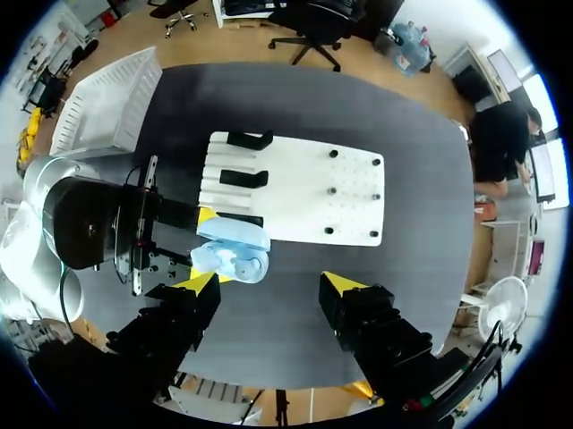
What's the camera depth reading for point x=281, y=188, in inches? 11.0 inches.
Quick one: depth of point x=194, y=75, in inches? 11.7 inches.
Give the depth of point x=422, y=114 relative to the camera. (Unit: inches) 12.3 inches.
